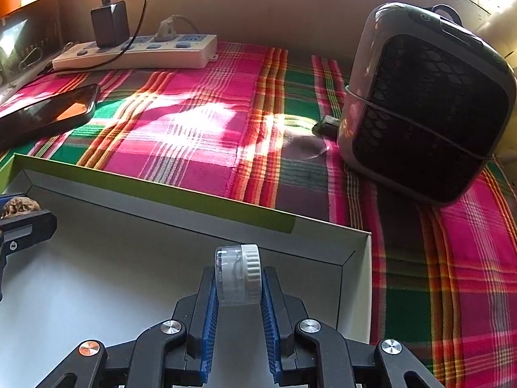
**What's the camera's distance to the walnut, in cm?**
12.3 centimetres

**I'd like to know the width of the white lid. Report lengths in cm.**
1.8 centimetres

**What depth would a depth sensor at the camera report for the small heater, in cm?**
12.2 centimetres

